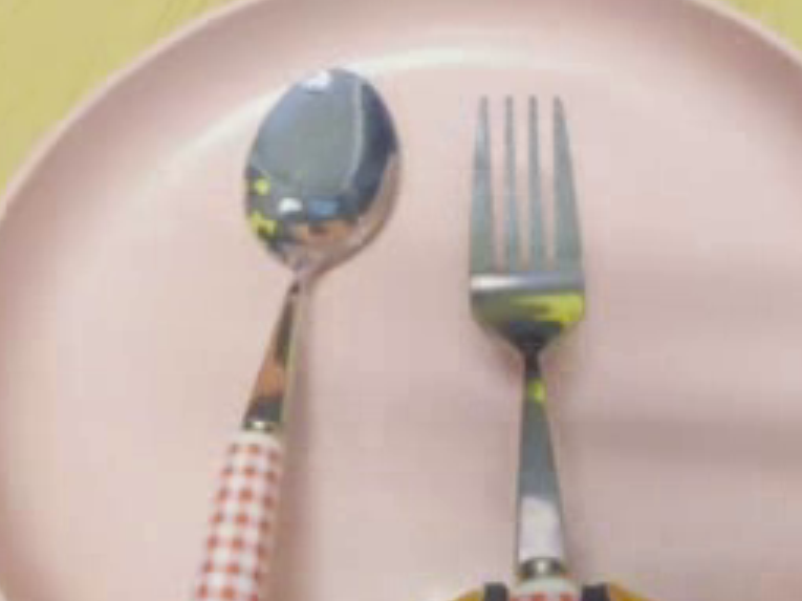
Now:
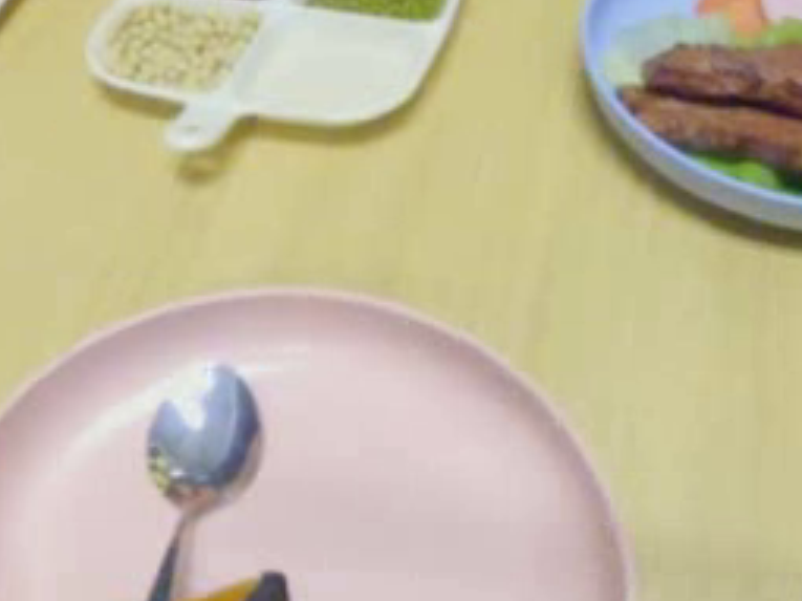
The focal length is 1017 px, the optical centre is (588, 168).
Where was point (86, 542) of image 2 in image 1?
[162, 322]
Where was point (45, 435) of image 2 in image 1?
[105, 175]
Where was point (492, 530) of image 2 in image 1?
[738, 237]
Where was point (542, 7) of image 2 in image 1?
out of view
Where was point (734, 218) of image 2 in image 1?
out of view
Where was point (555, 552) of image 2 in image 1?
out of view
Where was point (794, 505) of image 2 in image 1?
out of view
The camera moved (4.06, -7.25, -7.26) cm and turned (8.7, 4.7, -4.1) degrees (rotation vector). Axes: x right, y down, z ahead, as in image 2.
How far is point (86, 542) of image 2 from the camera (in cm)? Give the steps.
In image 1: (162, 322)
Lens distortion: too large to triangulate
Estimated depth ≈ 26.1 cm
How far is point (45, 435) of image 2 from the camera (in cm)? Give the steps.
In image 1: (105, 175)
Lens distortion: too large to triangulate
Estimated depth ≈ 27.6 cm
